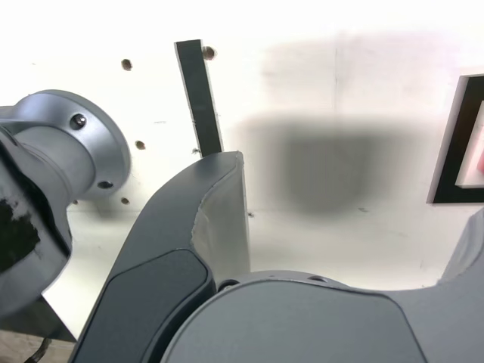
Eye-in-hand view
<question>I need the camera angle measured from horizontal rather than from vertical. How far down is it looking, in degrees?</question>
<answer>56</answer>
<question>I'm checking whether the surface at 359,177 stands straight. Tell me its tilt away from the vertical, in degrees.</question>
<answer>90</answer>
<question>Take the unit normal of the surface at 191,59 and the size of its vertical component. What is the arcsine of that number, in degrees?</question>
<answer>89</answer>
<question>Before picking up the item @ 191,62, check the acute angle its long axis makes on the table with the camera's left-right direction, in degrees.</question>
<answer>82</answer>
